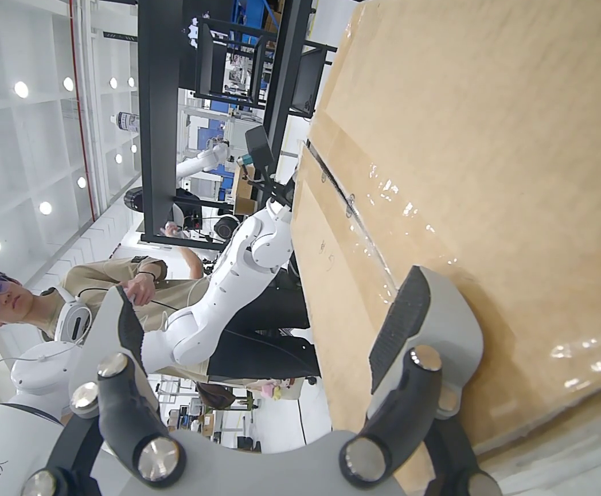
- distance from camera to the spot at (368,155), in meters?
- 0.205 meters.
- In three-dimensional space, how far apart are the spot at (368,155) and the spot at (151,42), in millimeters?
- 656 millimeters.
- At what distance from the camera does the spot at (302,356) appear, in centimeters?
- 90.8 centimeters.
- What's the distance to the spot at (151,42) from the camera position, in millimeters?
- 577 millimeters.
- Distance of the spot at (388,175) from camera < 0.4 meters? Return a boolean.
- True
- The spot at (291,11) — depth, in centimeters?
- 79.0 centimeters.
